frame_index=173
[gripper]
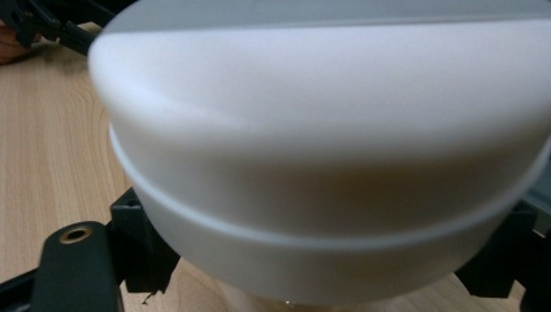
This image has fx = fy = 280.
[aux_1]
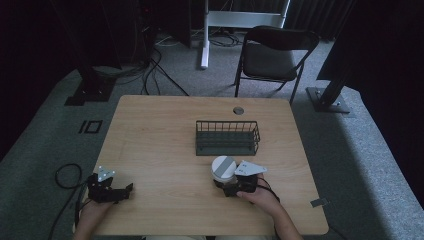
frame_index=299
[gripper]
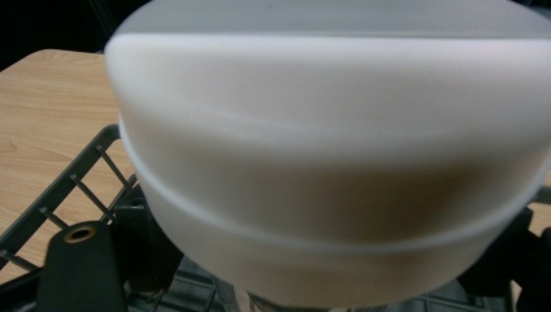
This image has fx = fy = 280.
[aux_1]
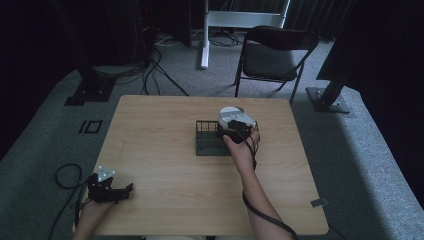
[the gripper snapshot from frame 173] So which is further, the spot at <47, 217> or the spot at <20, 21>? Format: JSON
{"answer": "spot at <20, 21>"}
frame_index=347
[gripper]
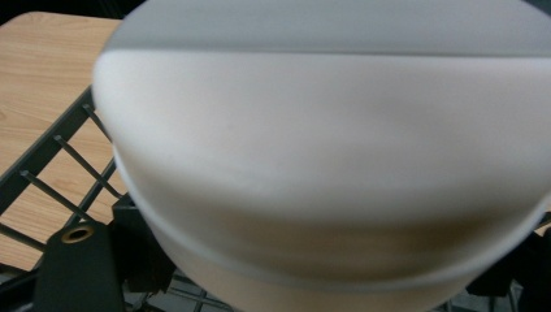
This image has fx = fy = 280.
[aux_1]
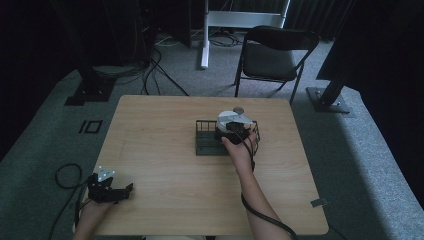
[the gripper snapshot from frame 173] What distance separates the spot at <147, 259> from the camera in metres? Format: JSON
{"answer_m": 0.071}
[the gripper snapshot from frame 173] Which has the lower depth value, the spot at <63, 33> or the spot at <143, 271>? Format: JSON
{"answer": "spot at <143, 271>"}
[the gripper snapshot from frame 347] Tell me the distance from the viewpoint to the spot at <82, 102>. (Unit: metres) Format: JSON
{"answer_m": 0.130}
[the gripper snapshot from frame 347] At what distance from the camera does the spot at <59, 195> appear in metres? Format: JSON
{"answer_m": 0.124}
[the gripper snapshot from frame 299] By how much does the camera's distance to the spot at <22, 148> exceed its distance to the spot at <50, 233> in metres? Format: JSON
{"answer_m": 0.071}
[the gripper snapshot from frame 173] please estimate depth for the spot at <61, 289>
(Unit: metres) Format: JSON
{"answer_m": 0.050}
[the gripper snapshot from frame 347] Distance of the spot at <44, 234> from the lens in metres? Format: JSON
{"answer_m": 0.204}
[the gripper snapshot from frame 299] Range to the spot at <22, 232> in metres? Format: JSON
{"answer_m": 0.117}
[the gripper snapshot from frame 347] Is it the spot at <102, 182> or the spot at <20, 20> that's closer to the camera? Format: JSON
{"answer": "spot at <102, 182>"}
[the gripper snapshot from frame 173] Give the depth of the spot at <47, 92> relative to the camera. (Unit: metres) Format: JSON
{"answer_m": 0.264}
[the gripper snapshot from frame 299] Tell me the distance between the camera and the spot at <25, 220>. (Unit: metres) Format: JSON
{"answer_m": 0.117}
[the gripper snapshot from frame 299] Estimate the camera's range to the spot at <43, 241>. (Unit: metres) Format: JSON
{"answer_m": 0.225}
